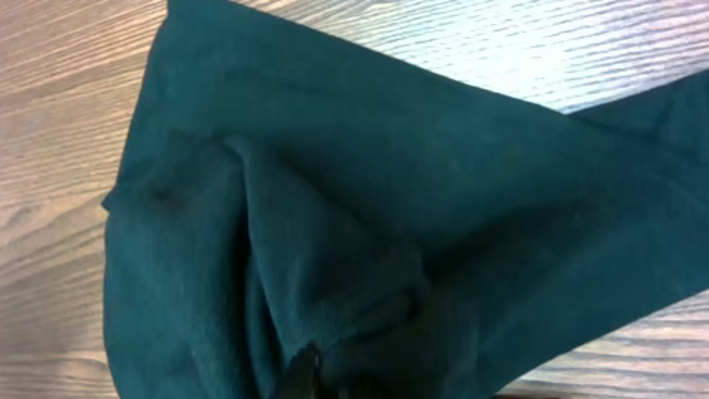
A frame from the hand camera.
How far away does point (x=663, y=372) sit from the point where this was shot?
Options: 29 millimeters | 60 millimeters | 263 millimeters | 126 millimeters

263 millimeters

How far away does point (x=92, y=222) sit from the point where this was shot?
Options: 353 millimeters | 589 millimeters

353 millimeters

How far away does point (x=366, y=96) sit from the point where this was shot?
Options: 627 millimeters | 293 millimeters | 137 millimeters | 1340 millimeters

293 millimeters

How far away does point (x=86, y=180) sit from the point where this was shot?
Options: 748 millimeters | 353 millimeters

353 millimeters

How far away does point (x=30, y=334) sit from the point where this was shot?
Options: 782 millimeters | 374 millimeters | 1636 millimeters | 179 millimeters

374 millimeters

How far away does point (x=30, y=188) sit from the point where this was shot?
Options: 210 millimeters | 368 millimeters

368 millimeters

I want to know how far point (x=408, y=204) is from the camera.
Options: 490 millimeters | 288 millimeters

288 millimeters

